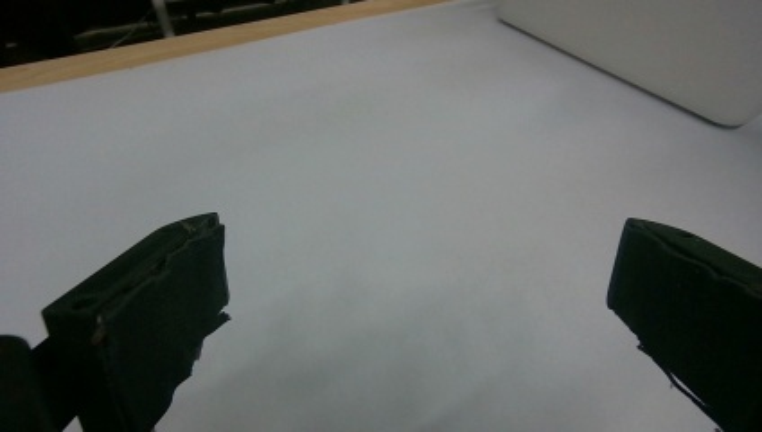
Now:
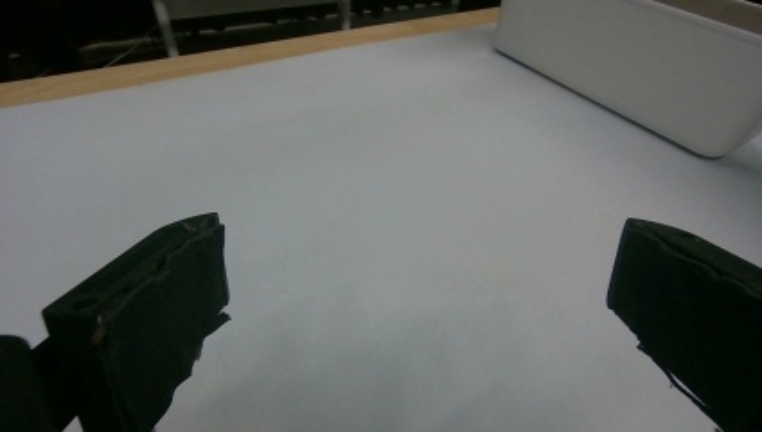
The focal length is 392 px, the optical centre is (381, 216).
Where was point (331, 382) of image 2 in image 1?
[334, 373]
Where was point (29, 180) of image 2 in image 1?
[19, 171]
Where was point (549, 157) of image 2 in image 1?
[558, 132]
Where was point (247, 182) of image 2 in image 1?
[243, 167]
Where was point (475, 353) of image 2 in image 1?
[484, 340]
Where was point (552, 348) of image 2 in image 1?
[564, 332]
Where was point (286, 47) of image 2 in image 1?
[282, 25]
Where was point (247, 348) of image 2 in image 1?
[246, 339]
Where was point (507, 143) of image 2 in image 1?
[514, 118]
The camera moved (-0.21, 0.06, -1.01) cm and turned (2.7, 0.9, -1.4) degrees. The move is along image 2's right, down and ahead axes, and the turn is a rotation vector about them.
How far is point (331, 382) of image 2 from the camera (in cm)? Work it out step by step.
In image 1: (334, 373)
Lens distortion: small
Without the rotation = (334, 373) rotated by (-2.7, -0.9, 1.4) degrees = (323, 394)
Disparity in y = 394 - 382 = 12 px
Pixels from centre = 394 - 216 = 178 px
Depth = (focal length * move down - pixels from centre * move ahead) / disparity = (392 * 0.06 - 178 * (-1.01)) / 12 = (23.52 - (-179.78)) / 12 = 203.3 / 12 = 16.9 cm
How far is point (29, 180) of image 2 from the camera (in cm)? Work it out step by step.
In image 1: (19, 171)
Lens distortion: small
Without the rotation = (19, 171) rotated by (-2.7, -0.9, 1.4) degrees = (10, 180)
Disparity in x = 10 - 29 = -19 px
Pixels from centre = 10 - 381 = -371 px
Depth = (focal length * move right - pixels from centre * move ahead) / disparity = (392 * (-0.21) - (-371) * (-1.01)) / (-19) = (-82.32 - 374.71) / (-19) = -457.03 / (-19) = 24.1 cm
